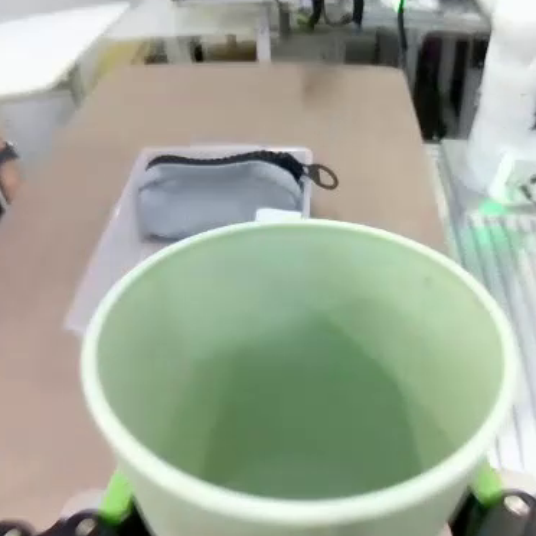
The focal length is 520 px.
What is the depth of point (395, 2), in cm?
162.0
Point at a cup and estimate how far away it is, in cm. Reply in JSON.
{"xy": [298, 385], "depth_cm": 15.6}
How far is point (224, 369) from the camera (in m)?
0.147
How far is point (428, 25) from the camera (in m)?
1.588
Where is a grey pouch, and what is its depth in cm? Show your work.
Position in the image: (188, 195)
Edge pixels: (138, 199), (305, 190)
Apparent size = sqrt((305 - 138)^2 + (199 - 190)^2) = 167 px
True size ≈ 19.2 cm
Distance from the camera = focal length * true size / apparent size = 520 * 19.2 / 167 = 59.8 cm
